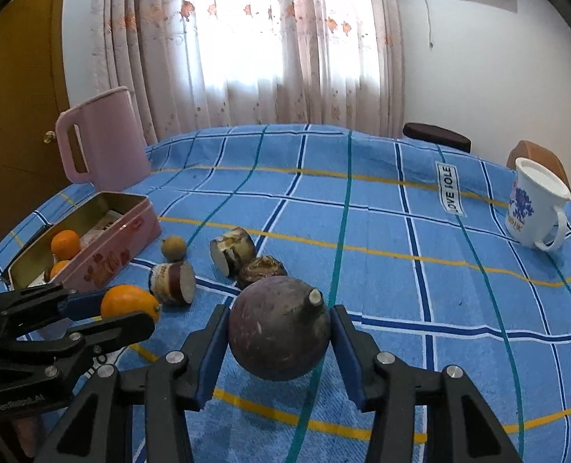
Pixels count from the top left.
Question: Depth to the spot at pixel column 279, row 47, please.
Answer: 43.9 in

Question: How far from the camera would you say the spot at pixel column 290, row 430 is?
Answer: 4.0 in

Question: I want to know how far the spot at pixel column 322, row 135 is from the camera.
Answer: 15.0 in

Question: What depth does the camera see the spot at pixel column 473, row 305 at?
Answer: 5.9 in

